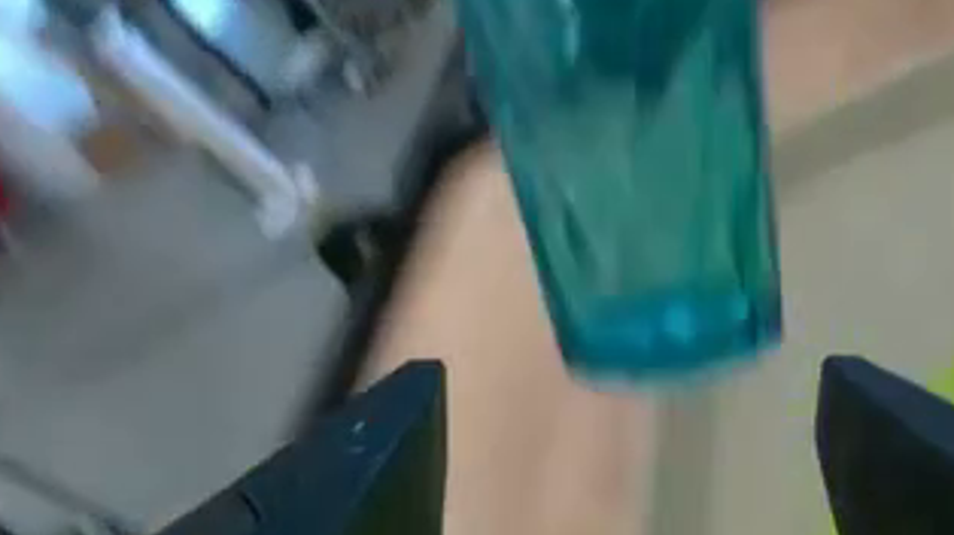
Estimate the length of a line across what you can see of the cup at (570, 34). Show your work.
Physical size ≈ 7.0 cm
Endpoints: (465, 41), (756, 22)
Apparent size = √((756 − 465)² + (41 − 22)²) = 292 px
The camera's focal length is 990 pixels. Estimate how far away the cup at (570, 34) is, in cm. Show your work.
Depth = focal length × physical size ÷ apparent size = 990 × 7.0 ÷ 292 = 23.7 cm
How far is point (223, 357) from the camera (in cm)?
322.4
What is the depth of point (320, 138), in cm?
414.3
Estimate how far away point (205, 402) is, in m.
3.056
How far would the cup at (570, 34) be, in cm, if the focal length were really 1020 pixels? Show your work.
Depth = focal length × physical size ÷ apparent size = 1020 × 7.0 ÷ 292 = 24.5 cm
